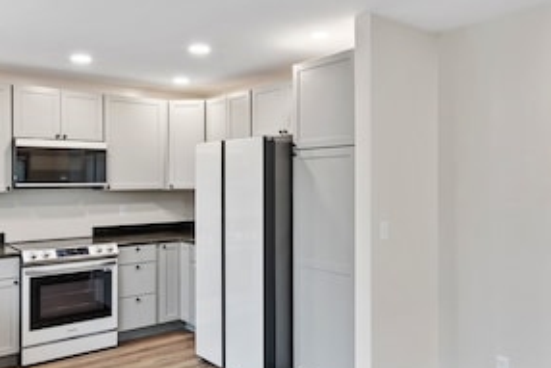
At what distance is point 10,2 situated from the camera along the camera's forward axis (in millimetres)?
2901

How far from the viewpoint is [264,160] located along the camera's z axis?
11.7 ft

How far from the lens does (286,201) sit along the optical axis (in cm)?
366

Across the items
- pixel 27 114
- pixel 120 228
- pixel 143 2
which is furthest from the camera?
pixel 120 228

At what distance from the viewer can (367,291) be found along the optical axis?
3048mm

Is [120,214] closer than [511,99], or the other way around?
[511,99]

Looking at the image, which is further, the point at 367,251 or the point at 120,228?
the point at 120,228

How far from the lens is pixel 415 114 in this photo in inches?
131

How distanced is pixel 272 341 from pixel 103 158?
2.39 m

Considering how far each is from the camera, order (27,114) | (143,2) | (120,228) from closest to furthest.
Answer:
1. (143,2)
2. (27,114)
3. (120,228)

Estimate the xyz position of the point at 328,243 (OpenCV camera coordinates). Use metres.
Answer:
(0.35, 0.40, 3.43)

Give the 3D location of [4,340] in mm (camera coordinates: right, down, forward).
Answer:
(-2094, 1209, 3990)

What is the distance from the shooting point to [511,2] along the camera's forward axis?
2.88 metres

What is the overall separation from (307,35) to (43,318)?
2990 millimetres

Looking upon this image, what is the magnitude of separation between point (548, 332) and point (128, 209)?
392 centimetres

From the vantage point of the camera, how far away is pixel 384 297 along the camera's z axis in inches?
122

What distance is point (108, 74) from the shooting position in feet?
15.6

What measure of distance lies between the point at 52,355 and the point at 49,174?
1.51 metres

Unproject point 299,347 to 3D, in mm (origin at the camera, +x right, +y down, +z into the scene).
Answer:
(170, 1158, 3652)

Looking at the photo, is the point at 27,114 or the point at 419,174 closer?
the point at 419,174

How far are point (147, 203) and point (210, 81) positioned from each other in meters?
1.44

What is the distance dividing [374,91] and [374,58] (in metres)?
0.19

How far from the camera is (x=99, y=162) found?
15.7 ft
